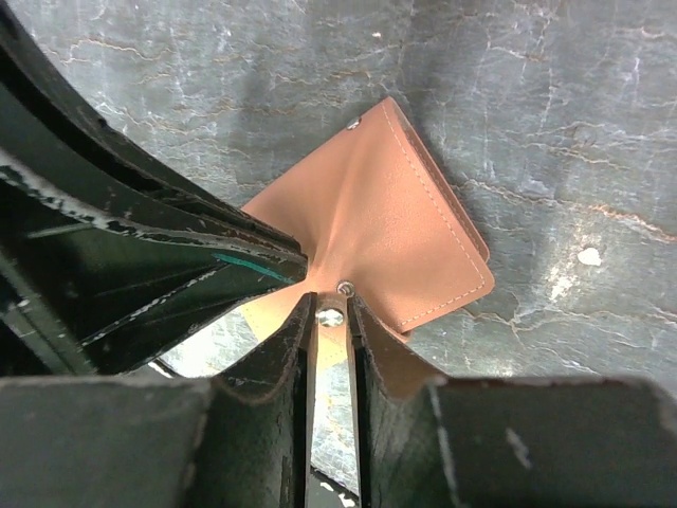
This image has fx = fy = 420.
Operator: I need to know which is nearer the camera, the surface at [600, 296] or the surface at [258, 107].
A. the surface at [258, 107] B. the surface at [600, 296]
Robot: B
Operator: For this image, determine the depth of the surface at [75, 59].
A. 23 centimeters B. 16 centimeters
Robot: A
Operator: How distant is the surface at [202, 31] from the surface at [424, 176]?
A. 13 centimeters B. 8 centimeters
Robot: A
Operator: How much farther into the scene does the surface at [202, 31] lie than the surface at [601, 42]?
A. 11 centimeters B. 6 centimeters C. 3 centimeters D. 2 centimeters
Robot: B
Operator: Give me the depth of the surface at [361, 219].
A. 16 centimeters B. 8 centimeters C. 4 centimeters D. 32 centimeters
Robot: A
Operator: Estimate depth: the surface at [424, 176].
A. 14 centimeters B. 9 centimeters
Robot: A
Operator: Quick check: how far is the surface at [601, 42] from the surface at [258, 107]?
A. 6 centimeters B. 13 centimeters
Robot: B
